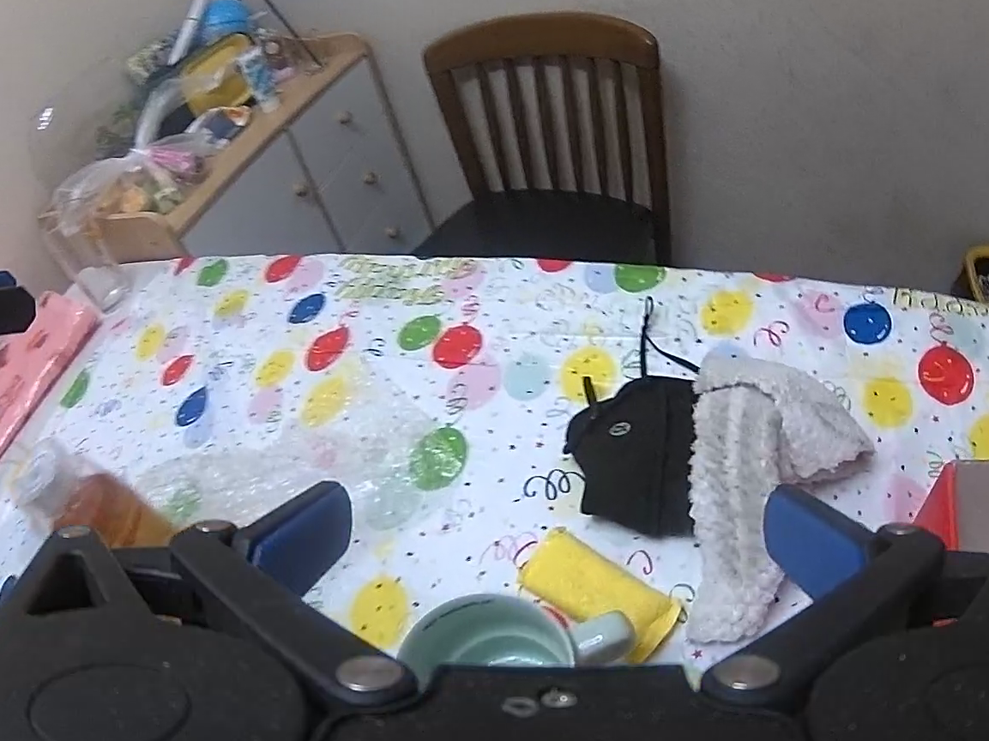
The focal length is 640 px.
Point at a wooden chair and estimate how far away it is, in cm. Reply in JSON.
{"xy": [558, 125], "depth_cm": 116.4}
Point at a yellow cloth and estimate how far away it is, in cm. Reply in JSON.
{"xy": [601, 584], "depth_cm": 33.8}
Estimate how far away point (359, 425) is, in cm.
47.1
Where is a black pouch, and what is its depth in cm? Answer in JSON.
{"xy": [644, 451], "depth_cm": 38.4}
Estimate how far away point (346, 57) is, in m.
1.08
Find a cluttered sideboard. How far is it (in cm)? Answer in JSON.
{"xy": [232, 134], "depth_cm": 91.3}
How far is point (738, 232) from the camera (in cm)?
127.0
